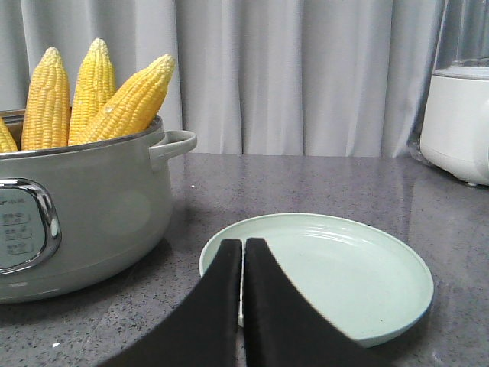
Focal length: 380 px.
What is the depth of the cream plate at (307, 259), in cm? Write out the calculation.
Physical size ~ 19.8 cm
Endpoints: (230, 226), (424, 311)
Apparent size = sqrt((424 - 230)**2 + (311 - 226)**2) = 212 px
Depth = focal length * physical size / apparent size = 380 * 19.8 / 212 = 35.5 cm
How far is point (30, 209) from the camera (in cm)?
27.5
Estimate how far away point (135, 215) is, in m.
0.338
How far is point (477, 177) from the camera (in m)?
0.581
